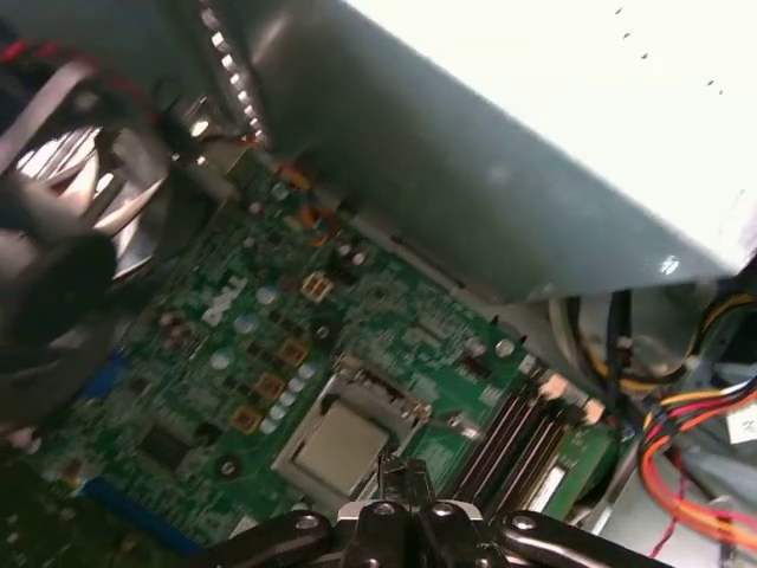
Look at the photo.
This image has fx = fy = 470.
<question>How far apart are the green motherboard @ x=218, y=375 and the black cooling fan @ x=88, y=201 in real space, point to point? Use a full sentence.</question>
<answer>As the crow flies, the green motherboard @ x=218, y=375 to the black cooling fan @ x=88, y=201 is 11.4 cm.</answer>
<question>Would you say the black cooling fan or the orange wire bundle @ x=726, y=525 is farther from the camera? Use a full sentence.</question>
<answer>Comparing the black cooling fan with the orange wire bundle @ x=726, y=525, the object at greater depth is the orange wire bundle.</answer>
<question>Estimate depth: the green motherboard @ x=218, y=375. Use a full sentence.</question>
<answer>The green motherboard @ x=218, y=375 has a depth from the camera of 21.4 cm.</answer>
